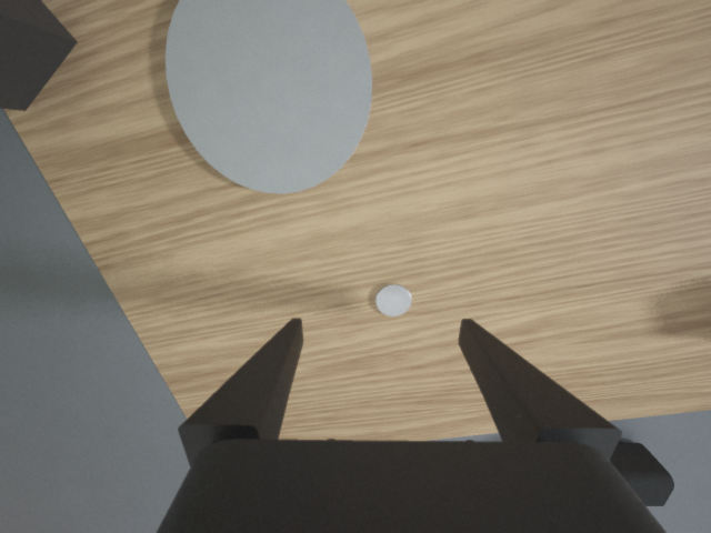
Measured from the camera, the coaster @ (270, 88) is 0.12 metres away.
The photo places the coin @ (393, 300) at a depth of 0.16 metres.
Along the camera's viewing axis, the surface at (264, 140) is 0.13 metres out.
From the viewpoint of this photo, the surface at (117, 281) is 0.16 metres away.
